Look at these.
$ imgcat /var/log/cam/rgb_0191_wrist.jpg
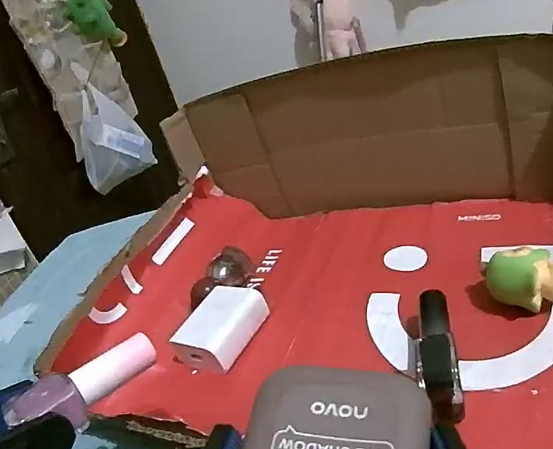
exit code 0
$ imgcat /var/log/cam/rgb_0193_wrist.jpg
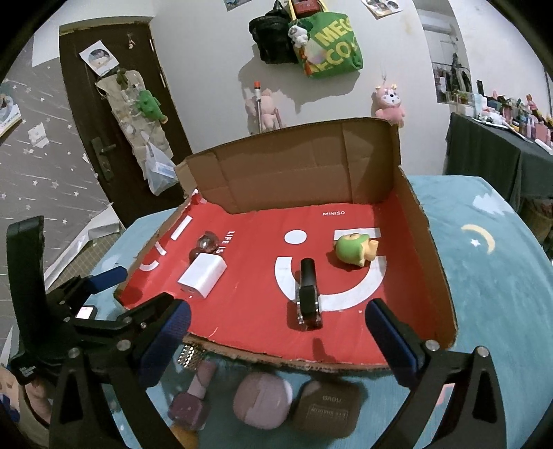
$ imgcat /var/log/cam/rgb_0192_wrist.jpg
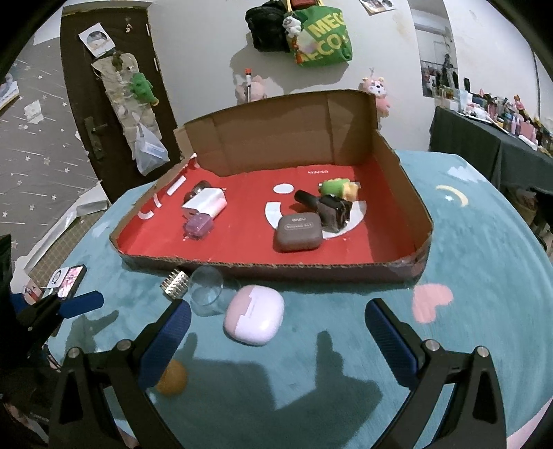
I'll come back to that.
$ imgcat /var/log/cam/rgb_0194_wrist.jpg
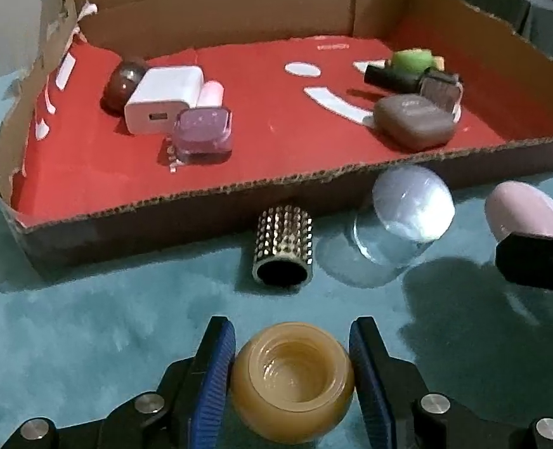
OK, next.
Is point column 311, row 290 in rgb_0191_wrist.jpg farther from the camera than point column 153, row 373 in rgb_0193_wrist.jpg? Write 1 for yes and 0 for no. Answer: 1
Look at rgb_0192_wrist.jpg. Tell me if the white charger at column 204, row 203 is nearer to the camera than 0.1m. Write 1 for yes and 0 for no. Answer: 0
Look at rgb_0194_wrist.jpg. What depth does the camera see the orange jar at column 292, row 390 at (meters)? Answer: 0.101m.
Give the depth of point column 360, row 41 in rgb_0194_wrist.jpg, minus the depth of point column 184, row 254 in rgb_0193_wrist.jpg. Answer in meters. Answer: 0.069m.
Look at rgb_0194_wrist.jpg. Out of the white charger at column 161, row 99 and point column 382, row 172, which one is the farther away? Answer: The white charger at column 161, row 99.
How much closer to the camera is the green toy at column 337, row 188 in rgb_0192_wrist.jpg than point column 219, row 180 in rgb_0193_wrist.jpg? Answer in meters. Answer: 0.123m.
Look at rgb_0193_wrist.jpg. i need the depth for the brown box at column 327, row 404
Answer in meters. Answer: 0.120m.
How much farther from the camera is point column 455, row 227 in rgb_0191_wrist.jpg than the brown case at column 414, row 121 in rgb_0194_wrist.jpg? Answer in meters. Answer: 0.098m.
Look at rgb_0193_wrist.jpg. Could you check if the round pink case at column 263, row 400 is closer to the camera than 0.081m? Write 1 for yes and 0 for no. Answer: 0
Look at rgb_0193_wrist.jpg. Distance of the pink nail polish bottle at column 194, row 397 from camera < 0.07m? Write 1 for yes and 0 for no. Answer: 0
